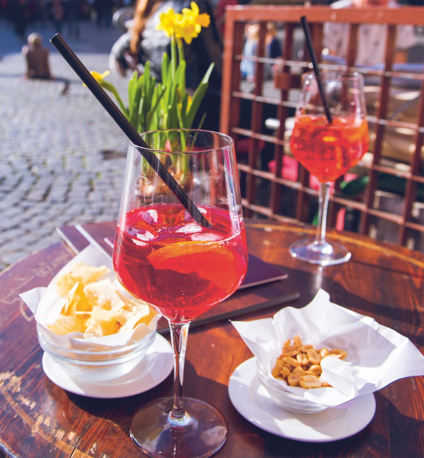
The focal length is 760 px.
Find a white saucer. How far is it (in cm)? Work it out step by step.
Pixel: (292, 421)
Edges: (228, 392), (361, 429)
Span in the image = √((361 - 228)² + (429 - 392)²) = 138 px
Real span ≈ 11.7 cm
Depth = focal length × real span / span in the image = 760 × 11.7 / 138 = 64.4 cm
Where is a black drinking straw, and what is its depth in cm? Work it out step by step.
Pixel: (127, 128)
Edges: (54, 36), (206, 225)
Span in the image = √((206 - 54)² + (225 - 36)²) = 243 px
Real span ≈ 18.6 cm
Depth = focal length × real span / span in the image = 760 × 18.6 / 243 = 58.2 cm
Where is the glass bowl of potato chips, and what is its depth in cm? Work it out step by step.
Pixel: (92, 320)
Edges: (55, 276), (131, 369)
Span in the image = √((131 - 55)² + (369 - 276)²) = 120 px
Real span ≈ 10.7 cm
Depth = focal length × real span / span in the image = 760 × 10.7 / 120 = 67.8 cm
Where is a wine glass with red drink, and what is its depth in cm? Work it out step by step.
Pixel: (329, 149)
Edges: (319, 264), (334, 73)
Span in the image = √((334 - 319)² + (264 - 73)²) = 192 px
Real span ≈ 23.6 cm
Depth = focal length × real span / span in the image = 760 × 23.6 / 192 = 93.4 cm
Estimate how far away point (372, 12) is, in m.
1.261
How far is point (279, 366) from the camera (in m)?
0.665
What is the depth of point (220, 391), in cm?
68.7
